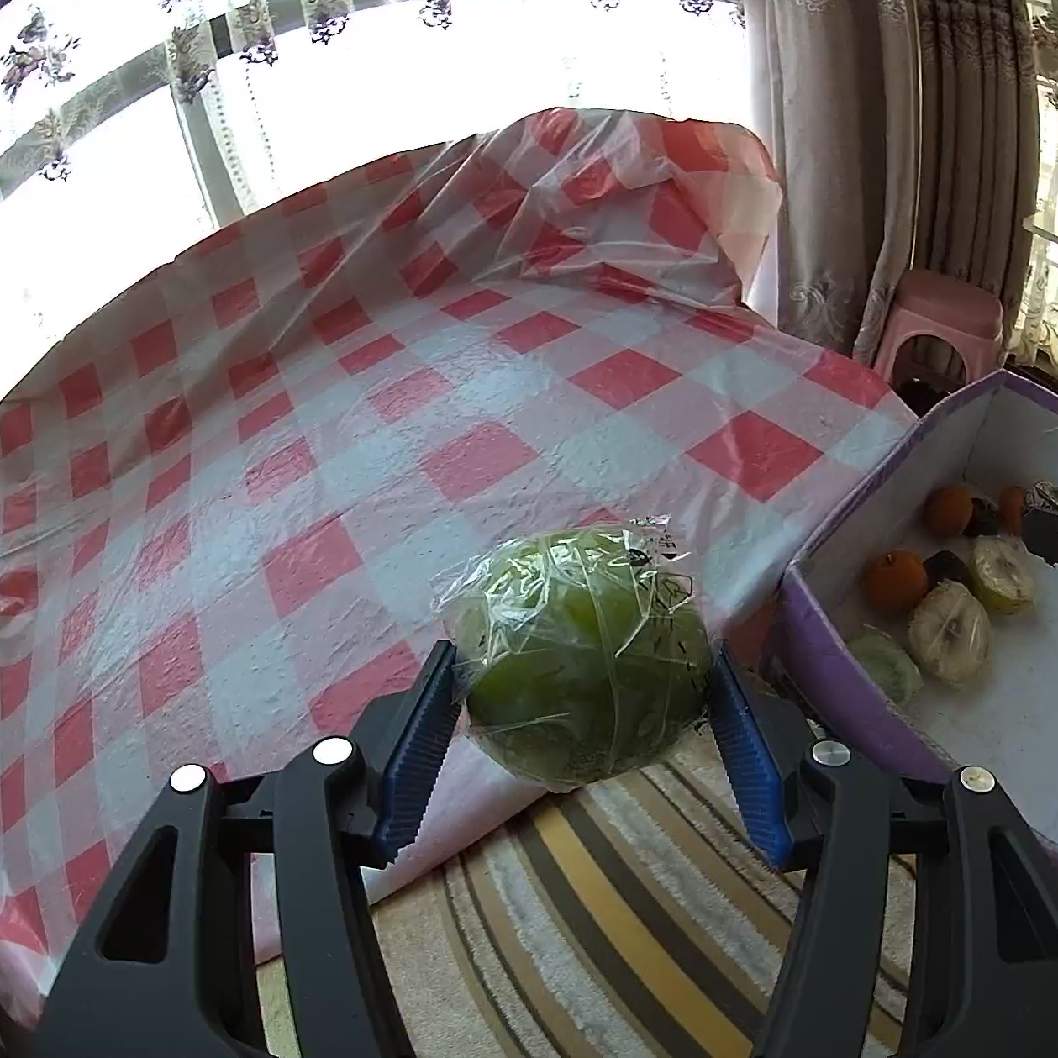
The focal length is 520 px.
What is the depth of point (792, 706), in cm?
8.7
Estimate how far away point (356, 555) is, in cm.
25.6
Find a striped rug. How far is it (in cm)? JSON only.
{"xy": [623, 891], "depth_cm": 13.0}
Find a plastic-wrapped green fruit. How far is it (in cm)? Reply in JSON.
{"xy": [590, 689], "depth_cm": 9.2}
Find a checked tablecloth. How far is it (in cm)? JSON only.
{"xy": [329, 471], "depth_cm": 31.3}
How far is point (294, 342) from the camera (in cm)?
47.7
